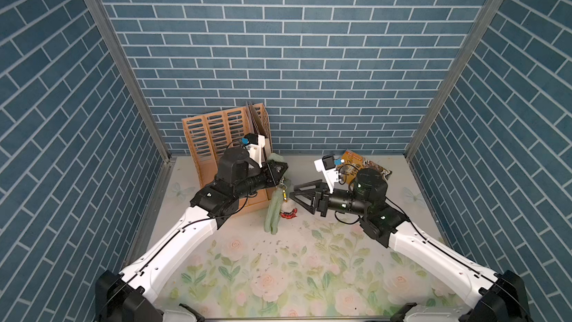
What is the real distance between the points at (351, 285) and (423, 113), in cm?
78.1
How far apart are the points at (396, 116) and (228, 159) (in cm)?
86.8
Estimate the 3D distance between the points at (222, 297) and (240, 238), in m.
0.209
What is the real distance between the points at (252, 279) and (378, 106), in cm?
83.7
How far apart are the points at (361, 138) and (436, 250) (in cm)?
77.3
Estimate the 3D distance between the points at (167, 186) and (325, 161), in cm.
78.3
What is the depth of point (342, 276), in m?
0.869
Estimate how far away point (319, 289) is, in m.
0.843
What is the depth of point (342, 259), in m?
0.909
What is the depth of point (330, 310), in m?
0.807
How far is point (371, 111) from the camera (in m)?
1.083
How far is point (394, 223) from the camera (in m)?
0.575
